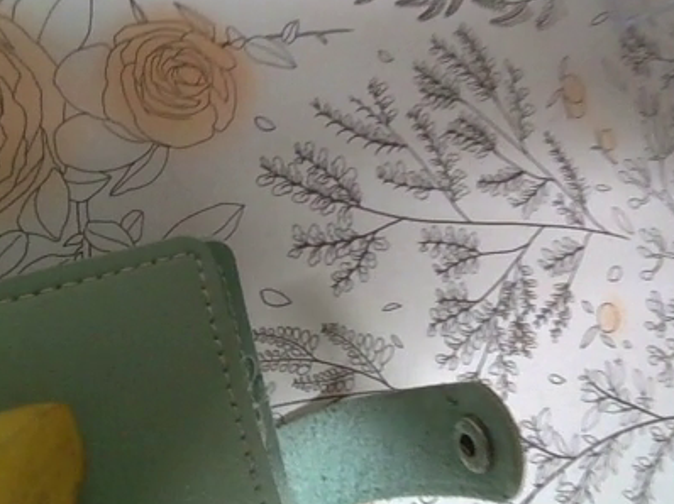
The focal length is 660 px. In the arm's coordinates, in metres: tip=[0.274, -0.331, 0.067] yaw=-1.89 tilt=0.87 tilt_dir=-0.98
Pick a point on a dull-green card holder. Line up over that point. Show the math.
Dull-green card holder: at (202, 496)
Spot straight below the gripper: (260, 399)
Gap right in the picture ≈ -0.020 m
Gap up in the picture ≈ -0.011 m
Picture right, in the arm's axes = (cos(yaw), sin(yaw)) = (cos(-1.89), sin(-1.89)) = (-0.314, -0.949)
Picture up, in the arm's axes = (-sin(yaw), cos(yaw)) = (0.949, -0.314)
Move = gap right × picture right + gap up × picture up = -0.020 × (-0.314, -0.949) + (-0.011) × (0.949, -0.314) = (-0.004, 0.022) m
Target = tip + move = (0.274, -0.331) + (-0.004, 0.022) = (0.270, -0.309) m
Length of the move = √((-0.004)² + 0.022²) = 0.022 m
Lined up to begin with (within 0.02 m)? 0.022 ≥ 0.02, so no
